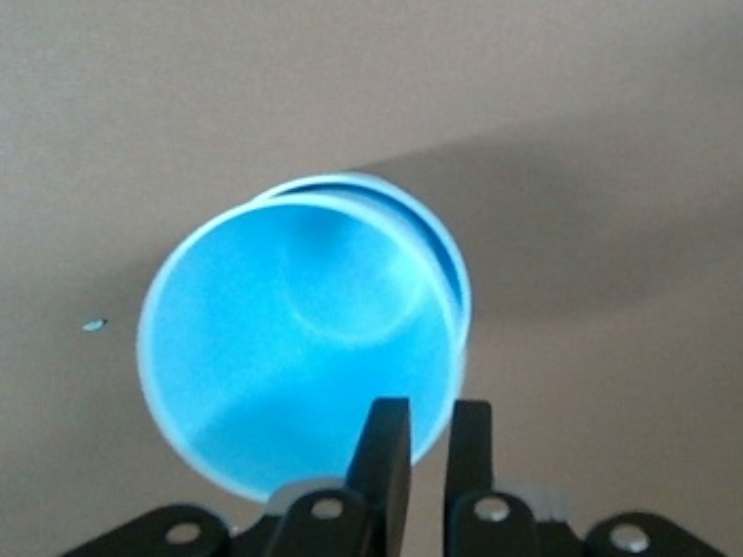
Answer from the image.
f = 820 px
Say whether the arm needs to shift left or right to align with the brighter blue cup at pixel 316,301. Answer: Going by the photo, left.
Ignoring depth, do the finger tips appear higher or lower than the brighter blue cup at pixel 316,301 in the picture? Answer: The finger tips are lower in the picture.
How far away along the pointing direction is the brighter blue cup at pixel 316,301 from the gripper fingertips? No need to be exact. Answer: Around 13 cm to go.
